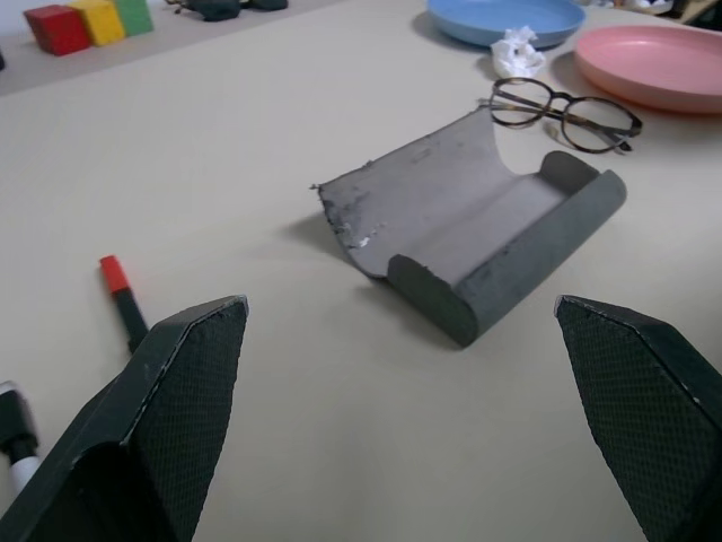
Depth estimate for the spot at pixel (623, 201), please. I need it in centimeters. 27.3 cm
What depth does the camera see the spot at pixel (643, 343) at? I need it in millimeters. 71 mm
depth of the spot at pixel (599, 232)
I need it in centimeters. 27.6 cm
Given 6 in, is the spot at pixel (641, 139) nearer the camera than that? no
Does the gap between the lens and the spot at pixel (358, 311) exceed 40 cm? no
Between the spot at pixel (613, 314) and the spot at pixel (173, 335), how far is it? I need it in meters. 0.078 m
